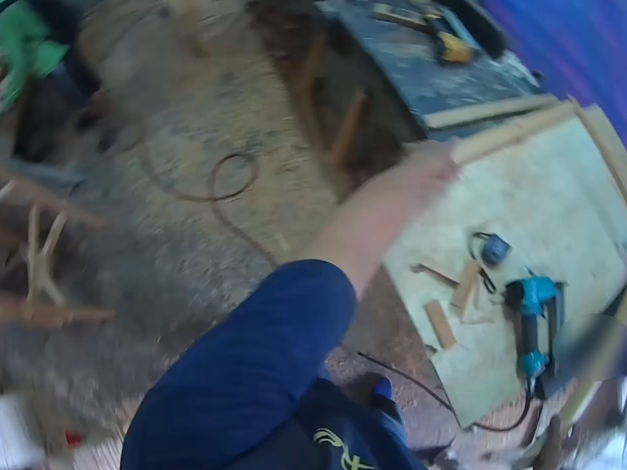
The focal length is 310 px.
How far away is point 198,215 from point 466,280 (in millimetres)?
1293

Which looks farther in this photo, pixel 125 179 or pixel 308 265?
pixel 125 179

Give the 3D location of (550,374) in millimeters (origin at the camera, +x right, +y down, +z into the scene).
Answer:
(498, 303, 459)

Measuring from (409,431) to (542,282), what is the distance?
110.1 centimetres

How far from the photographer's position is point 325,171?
4.738ft

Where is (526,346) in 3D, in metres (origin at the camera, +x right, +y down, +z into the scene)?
(0.407, 0.218, 0.460)

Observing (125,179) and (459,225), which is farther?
(125,179)

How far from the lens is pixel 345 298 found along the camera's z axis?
27.1 centimetres

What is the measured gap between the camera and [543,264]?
52.5cm

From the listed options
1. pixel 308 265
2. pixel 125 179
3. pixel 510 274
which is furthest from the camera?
pixel 125 179

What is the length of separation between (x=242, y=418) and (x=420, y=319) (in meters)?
0.443

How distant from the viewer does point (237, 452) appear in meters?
0.135

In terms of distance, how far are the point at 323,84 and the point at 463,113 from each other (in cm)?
97.6

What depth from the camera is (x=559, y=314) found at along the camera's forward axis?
1.558 ft

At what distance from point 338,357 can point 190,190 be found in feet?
3.544

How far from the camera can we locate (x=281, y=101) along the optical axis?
1.608 meters

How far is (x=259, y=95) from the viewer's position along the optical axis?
1.591 m

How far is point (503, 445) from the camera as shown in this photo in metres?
1.061

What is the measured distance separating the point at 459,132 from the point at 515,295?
372 millimetres

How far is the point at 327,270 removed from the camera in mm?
272

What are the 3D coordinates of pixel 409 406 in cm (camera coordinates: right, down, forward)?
(43.6, 79.0, 121.0)

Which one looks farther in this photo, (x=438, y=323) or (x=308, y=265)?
(x=438, y=323)

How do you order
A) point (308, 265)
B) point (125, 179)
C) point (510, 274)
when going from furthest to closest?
point (125, 179) → point (510, 274) → point (308, 265)
